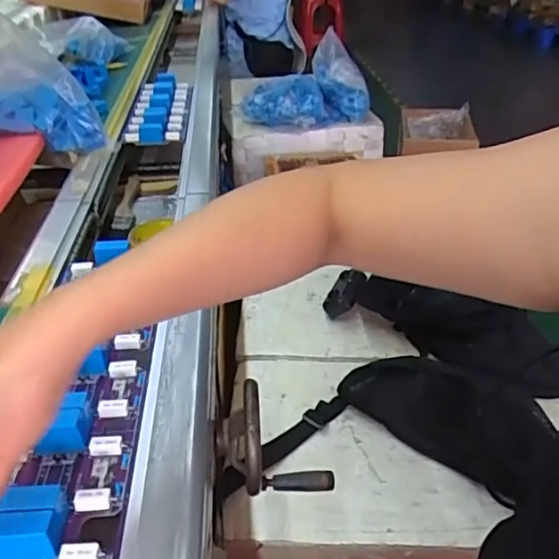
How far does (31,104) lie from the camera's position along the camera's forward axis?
0.830m

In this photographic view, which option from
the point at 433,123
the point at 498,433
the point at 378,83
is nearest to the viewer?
the point at 498,433

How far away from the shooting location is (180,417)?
427mm

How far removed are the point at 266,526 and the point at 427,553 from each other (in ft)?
0.563

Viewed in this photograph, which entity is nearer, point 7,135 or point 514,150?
point 514,150

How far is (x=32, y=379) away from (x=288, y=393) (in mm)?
515

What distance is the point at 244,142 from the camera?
1484 mm

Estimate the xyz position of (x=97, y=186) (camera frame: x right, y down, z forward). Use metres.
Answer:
(-0.244, -0.124, 0.765)

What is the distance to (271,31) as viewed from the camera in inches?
77.66

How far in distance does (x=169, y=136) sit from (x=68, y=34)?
1.846ft

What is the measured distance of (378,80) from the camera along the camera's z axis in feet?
8.823

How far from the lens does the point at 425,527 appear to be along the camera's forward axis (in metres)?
0.610

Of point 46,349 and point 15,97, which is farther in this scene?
point 15,97

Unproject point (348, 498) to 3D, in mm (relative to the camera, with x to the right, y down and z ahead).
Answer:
(77, 246, 640)

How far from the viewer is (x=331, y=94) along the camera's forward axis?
1.474 meters

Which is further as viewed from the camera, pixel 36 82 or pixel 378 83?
pixel 378 83

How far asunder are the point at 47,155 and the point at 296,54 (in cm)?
145.0

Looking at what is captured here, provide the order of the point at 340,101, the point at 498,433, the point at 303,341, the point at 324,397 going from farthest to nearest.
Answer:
the point at 340,101 → the point at 303,341 → the point at 324,397 → the point at 498,433

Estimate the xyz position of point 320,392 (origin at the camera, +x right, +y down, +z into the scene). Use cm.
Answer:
(5.5, 15.3, 77.5)

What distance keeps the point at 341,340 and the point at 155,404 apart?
1.506ft

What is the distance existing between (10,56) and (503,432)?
790 millimetres

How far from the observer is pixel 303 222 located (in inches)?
14.05

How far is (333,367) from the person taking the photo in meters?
0.810
